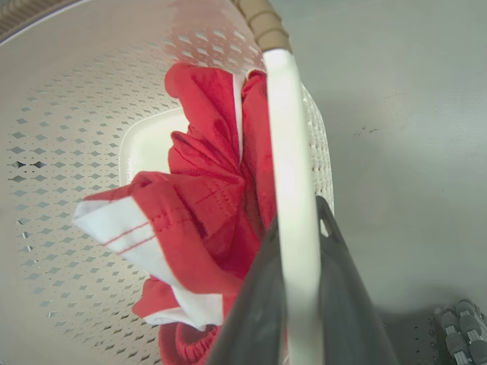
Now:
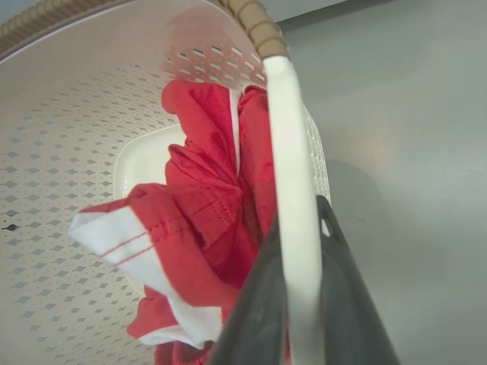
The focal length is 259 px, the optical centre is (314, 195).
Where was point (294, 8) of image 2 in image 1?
out of view
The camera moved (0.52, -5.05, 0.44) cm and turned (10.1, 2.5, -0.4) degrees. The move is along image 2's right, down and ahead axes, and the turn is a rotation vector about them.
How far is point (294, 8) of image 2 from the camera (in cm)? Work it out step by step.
Same point in image 1: out of view, so can't triangulate
Depth ≈ 27.9 cm
